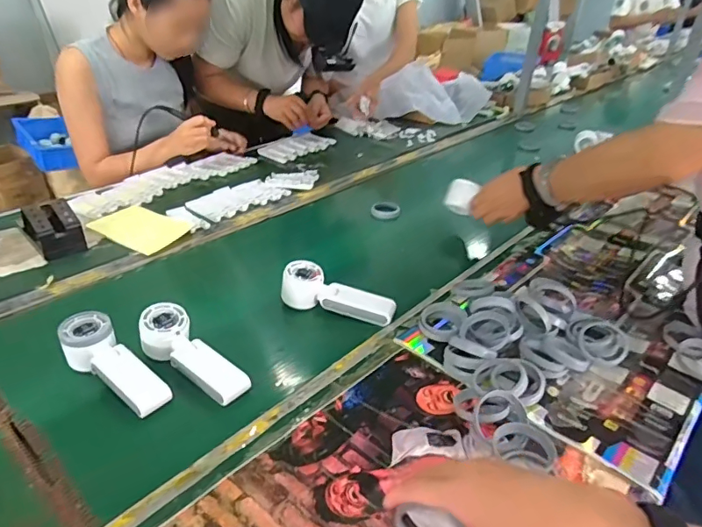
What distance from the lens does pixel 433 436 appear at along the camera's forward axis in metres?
0.516

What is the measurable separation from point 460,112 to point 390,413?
124.8 centimetres

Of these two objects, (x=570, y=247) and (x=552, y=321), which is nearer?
(x=552, y=321)

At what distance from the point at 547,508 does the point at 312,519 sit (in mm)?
206

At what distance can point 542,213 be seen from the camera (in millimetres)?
765

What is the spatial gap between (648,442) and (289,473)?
37.9cm

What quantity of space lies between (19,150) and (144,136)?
172.1 cm

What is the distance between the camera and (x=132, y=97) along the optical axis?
1161 millimetres

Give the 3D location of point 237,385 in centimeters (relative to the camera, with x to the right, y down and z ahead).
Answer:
(-13.1, 14.1, 56.0)

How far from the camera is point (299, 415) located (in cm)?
53.7

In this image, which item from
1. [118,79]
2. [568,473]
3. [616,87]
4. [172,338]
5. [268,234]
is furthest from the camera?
[616,87]

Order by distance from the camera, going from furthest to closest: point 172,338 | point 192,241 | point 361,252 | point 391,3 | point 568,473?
point 361,252 > point 391,3 > point 192,241 > point 172,338 > point 568,473

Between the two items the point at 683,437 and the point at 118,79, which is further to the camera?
the point at 118,79

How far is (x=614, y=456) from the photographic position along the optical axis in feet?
1.650

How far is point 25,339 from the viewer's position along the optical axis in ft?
2.073

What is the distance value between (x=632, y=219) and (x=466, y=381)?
24.32 inches

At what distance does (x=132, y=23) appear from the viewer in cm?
107.6

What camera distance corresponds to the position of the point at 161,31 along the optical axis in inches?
42.83

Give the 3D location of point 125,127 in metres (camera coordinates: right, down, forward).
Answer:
(-0.522, -0.313, 1.158)

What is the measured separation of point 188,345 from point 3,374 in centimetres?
22.1

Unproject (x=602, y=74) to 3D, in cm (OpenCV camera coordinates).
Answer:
(103.4, -77.3, 213.8)

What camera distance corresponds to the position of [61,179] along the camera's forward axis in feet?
7.946
